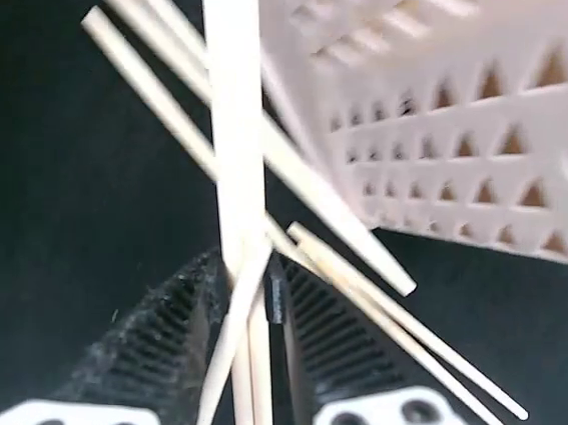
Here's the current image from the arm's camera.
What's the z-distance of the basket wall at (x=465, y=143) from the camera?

about 126 millimetres

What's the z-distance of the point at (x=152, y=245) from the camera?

about 190 millimetres

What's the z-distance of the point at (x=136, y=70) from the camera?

about 185 millimetres

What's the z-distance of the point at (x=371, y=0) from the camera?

about 124 millimetres

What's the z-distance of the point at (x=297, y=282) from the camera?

about 122 millimetres

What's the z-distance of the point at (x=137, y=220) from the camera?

about 187 millimetres

